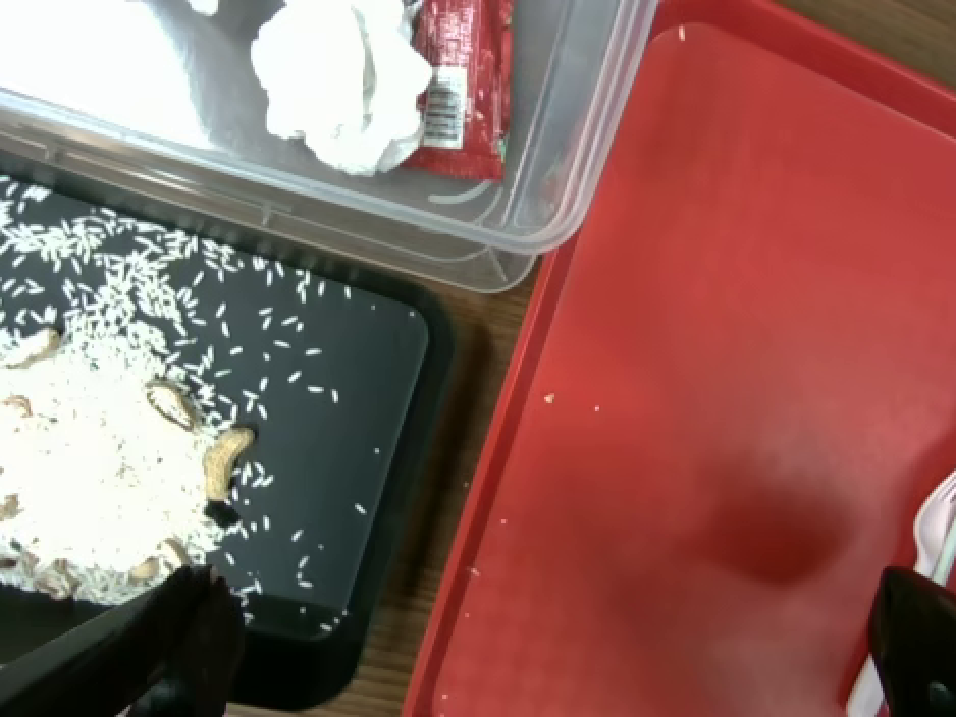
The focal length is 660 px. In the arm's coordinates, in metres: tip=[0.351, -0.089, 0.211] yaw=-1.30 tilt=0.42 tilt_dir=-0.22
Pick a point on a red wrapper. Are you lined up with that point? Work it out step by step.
Red wrapper: pixel (461, 37)
Spot straight below the gripper: (455, 399)
Offset right in the image ≈ 0.002 m
Offset up in the image ≈ 0.156 m
Image right, in the arm's axes = (cos(yaw), sin(yaw)) = (cos(-1.30), sin(-1.30)) = (0.267, -0.964)
Image up, in the arm's axes = (-sin(yaw), cos(yaw)) = (0.964, 0.267)
Move = offset right × image right + offset up × image up = 0.002 × (0.267, -0.964) + 0.156 × (0.964, 0.267) = (0.151, 0.040) m
Target = tip + move = (0.351, -0.089) + (0.151, 0.040) = (0.502, -0.049) m
Length of the move = √(0.151² + 0.040²) = 0.156 m
Lined up (within 0.02 m)? 0.156 ≥ 0.02, so no
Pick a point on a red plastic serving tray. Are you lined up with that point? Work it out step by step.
Red plastic serving tray: pixel (810, 312)
Spot straight below the gripper: (455, 399)
Offset right in the image ≈ 0.183 m
Offset up in the image ≈ 0.043 m
Image right, in the arm's axes = (cos(yaw), sin(yaw)) = (cos(-1.30), sin(-1.30)) = (0.267, -0.964)
Image up, in the arm's axes = (-sin(yaw), cos(yaw)) = (0.964, 0.267)
Move = offset right × image right + offset up × image up = 0.183 × (0.267, -0.964) + 0.043 × (0.964, 0.267) = (0.090, -0.165) m
Target = tip + move = (0.351, -0.089) + (0.090, -0.165) = (0.441, -0.254) m
Length of the move = √(0.090² + (-0.165)²) = 0.188 m
Lined up (within 0.02 m)? 0.188 ≥ 0.02, so no
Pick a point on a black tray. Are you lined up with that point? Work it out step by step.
Black tray: pixel (343, 455)
Spot straight below the gripper: (455, 399)
Offset right in the image ≈ -0.051 m
Offset up in the image ≈ -0.024 m
Image right, in the arm's axes = (cos(yaw), sin(yaw)) = (cos(-1.30), sin(-1.30)) = (0.267, -0.964)
Image up, in the arm's axes = (-sin(yaw), cos(yaw)) = (0.964, 0.267)
Move = offset right × image right + offset up × image up = -0.051 × (0.267, -0.964) + (-0.024) × (0.964, 0.267) = (-0.037, 0.043) m
Target = tip + move = (0.351, -0.089) + (-0.037, 0.043) = (0.314, -0.046) m
Length of the move = √((-0.037)² + 0.043²) = 0.057 m
Lined up (within 0.02 m)? 0.057 ≥ 0.02, so no
